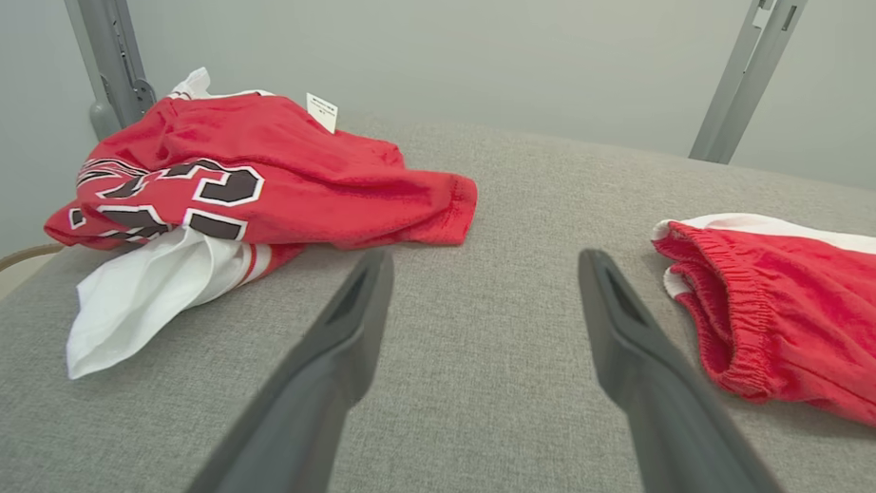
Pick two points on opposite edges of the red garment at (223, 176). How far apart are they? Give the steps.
Physical span ≈ 25.1 cm
Endpoints: (88, 159), (473, 210)
Span in the image = sqrt((473 - 88)^2 + (210 - 159)^2) = 388 px
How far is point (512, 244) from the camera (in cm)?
31.6
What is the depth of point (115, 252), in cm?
27.6
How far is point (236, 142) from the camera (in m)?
0.279
